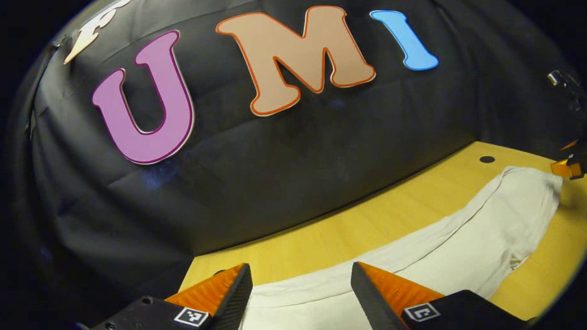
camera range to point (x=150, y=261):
42.1 centimetres
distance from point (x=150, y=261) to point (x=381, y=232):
63.1 centimetres
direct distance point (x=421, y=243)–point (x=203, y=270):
52.4 centimetres
